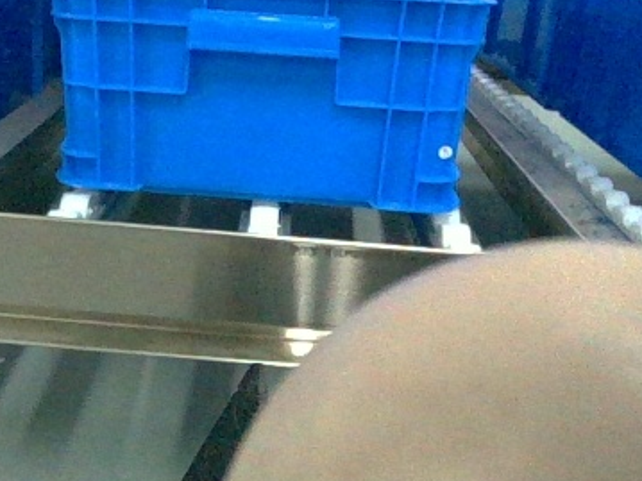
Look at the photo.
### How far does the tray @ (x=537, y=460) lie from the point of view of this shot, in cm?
7

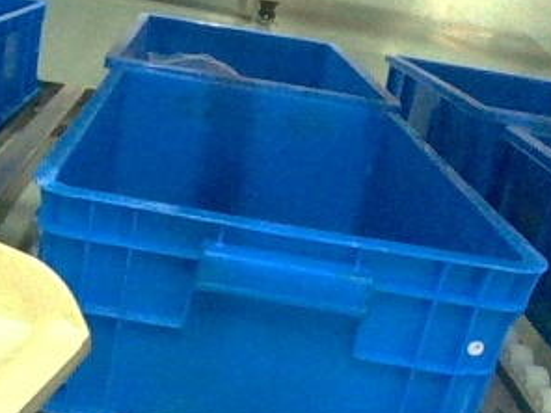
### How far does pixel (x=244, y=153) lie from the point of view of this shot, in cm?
88

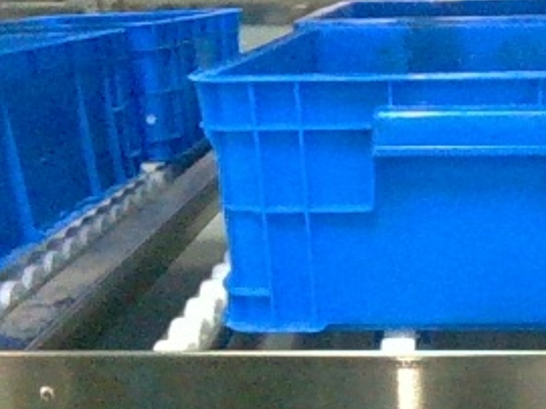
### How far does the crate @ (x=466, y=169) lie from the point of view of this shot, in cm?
46

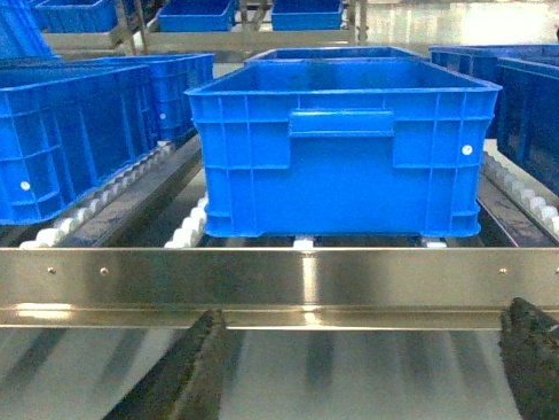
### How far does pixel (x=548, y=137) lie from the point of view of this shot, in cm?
64

